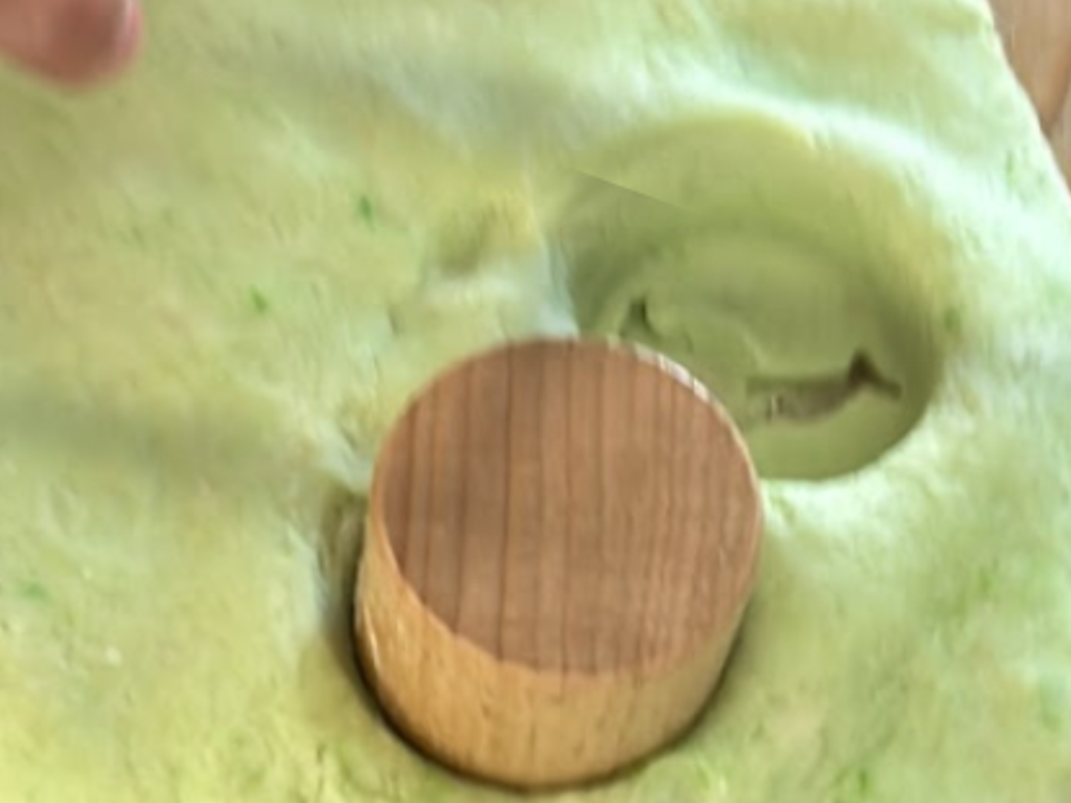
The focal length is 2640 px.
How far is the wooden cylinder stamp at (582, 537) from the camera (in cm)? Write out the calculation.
Opposite edges: (557, 337), (557, 789)
Physical span ≈ 3.9 cm
Apparent span = 789 − 337 = 452 px
Distance = focal length × physical span ÷ apparent span = 2640 × 3.9 ÷ 452 = 22.8 cm
